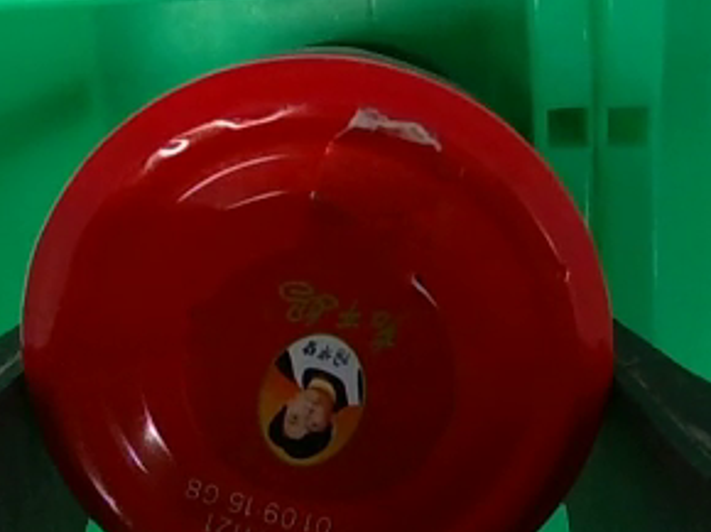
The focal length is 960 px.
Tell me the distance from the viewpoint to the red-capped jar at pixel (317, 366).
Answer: 0.108 m
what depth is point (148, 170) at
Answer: 0.104 m
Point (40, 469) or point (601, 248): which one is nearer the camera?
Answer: point (40, 469)
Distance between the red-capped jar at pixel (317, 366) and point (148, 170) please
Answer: 0.029 m
